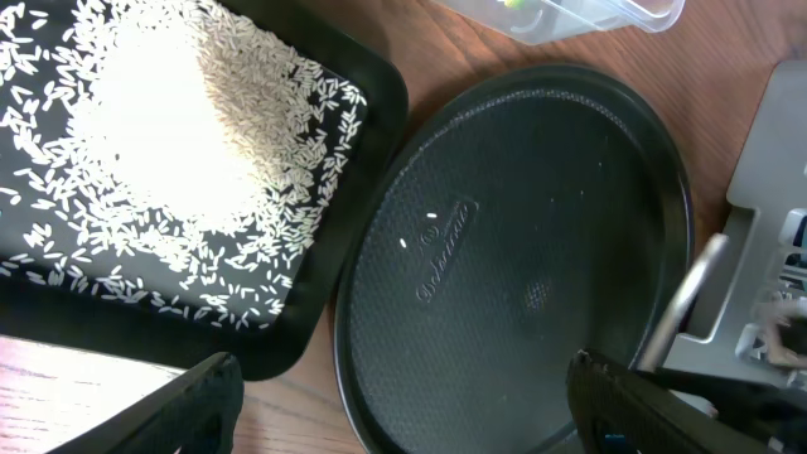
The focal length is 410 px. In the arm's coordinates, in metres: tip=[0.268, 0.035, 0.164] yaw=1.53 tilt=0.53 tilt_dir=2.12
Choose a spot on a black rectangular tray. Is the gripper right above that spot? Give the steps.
Black rectangular tray: pixel (52, 315)
Going straight down, the gripper lands at: (279, 237)
Offset right in the picture ~ -0.111 m
Offset up in the picture ~ -0.030 m
Picture right, in the arm's axes = (cos(yaw), sin(yaw)) = (cos(1.53), sin(1.53)) = (0.041, 0.999)
Picture up, in the arm's axes = (-sin(yaw), cos(yaw)) = (-0.999, 0.041)
Move = offset right * picture right + offset up * picture up = -0.111 * (0.041, 0.999) + (-0.030) * (-0.999, 0.041) = (0.025, -0.112) m
Goal = tip + move = (0.268, 0.035) + (0.025, -0.112) = (0.293, -0.077) m
Distance to move = sqrt(0.025**2 + (-0.112)**2) = 0.115 m
Lined up (within 0.02 m)? 0.115 >= 0.02, so no
